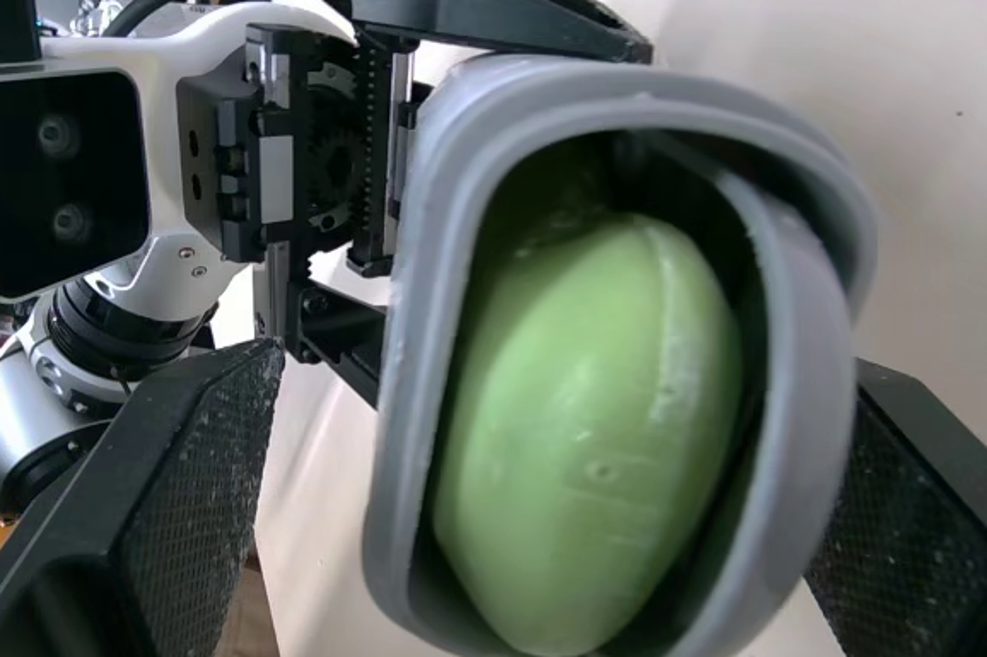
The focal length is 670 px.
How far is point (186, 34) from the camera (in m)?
0.155
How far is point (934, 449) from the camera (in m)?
0.062
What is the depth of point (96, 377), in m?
0.285
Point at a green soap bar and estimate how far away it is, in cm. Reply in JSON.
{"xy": [589, 406], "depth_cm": 5.1}
